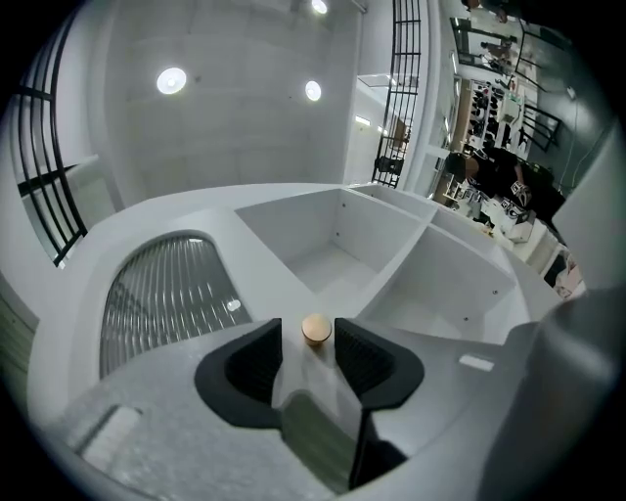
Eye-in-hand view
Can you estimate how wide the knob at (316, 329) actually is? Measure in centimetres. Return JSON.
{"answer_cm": 2}
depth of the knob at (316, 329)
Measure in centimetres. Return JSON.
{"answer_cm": 10}
